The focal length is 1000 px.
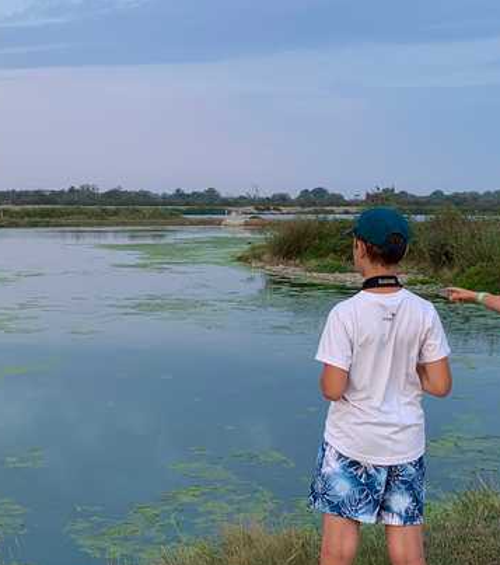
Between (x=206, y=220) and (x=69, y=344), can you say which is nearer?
(x=69, y=344)

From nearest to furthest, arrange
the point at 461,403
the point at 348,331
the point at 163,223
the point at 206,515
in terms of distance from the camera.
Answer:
the point at 348,331, the point at 206,515, the point at 461,403, the point at 163,223

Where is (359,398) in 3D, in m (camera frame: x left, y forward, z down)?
(-0.30, 2.77, 0.32)

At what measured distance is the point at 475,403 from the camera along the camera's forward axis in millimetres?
9817

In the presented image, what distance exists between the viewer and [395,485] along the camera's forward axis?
2.78 metres

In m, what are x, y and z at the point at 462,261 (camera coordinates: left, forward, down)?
(-4.67, 21.69, -0.46)

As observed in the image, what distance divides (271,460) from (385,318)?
5.13 metres

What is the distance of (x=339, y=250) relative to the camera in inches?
1038

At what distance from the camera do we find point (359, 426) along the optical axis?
2.76m

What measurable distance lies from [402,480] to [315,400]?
7.12 metres

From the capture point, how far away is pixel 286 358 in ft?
40.8

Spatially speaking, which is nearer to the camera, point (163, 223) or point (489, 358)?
point (489, 358)

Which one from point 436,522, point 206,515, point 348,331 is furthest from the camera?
point 206,515

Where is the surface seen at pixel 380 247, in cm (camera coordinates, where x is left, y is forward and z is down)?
(-36, 273, -10)

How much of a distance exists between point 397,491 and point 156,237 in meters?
41.8

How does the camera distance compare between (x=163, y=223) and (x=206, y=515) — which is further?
(x=163, y=223)

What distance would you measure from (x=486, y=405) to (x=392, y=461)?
720 cm

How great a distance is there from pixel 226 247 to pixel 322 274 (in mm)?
11058

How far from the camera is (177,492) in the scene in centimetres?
688

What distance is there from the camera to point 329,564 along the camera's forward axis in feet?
9.28

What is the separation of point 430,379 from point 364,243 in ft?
1.38

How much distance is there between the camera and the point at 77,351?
43.0 feet

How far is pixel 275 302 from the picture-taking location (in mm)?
18799
